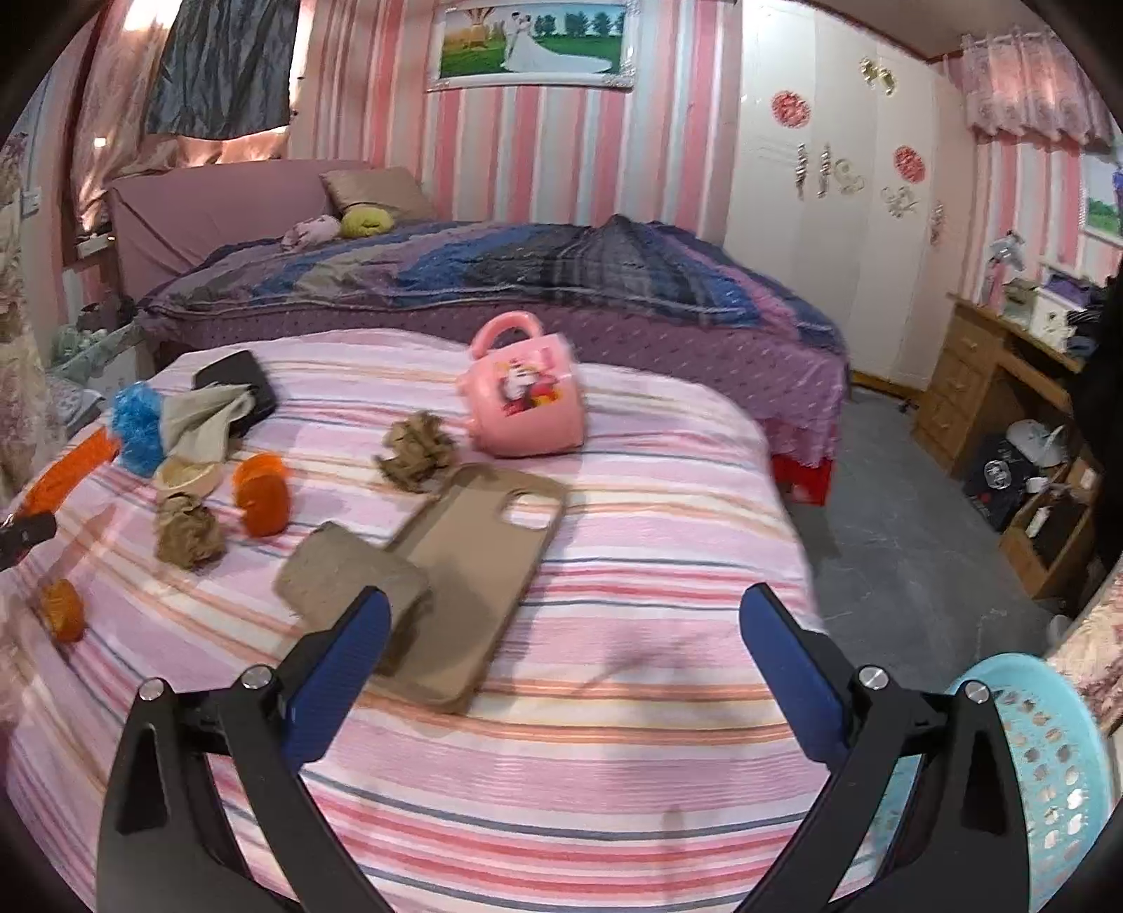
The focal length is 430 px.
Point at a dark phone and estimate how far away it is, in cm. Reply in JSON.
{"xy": [239, 374], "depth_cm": 33.8}
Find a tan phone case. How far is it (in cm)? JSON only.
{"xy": [484, 555], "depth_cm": 21.1}
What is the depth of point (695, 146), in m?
2.025
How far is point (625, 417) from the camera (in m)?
0.328
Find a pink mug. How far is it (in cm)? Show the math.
Location: (523, 402)
Edge pixels: (463, 396), (574, 373)
Size in pixels = √((574 − 463)² + (396 − 373)²) = 113 px
Real size ≈ 7.0 cm
Distance from the camera = focal length × real size / size in pixels = 430 × 7.0 / 113 = 26.6 cm
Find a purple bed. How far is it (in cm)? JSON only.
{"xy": [491, 281], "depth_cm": 81.2}
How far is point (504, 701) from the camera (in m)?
0.151
